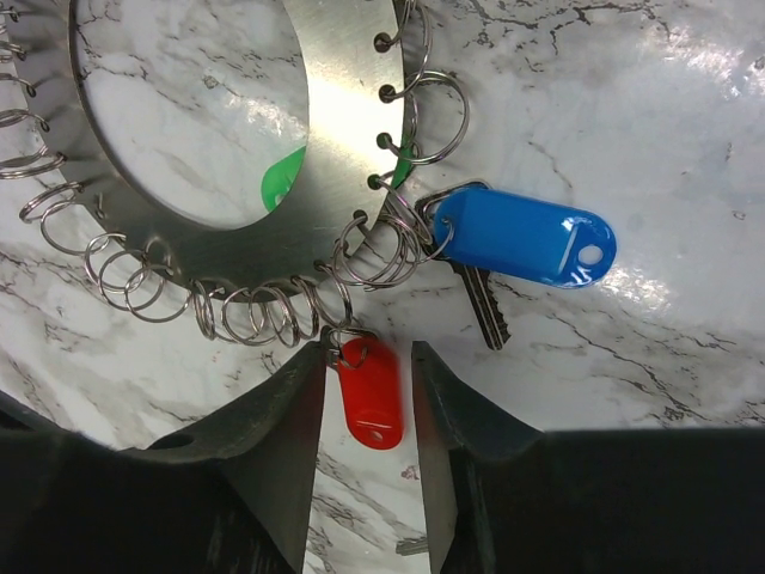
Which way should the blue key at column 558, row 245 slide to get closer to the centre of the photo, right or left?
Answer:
Left.
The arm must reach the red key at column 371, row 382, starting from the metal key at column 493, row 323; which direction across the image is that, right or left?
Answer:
Left.
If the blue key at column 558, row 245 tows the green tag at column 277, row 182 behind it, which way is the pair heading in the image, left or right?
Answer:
Right.
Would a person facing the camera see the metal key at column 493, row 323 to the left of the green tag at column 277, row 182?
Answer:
Yes.
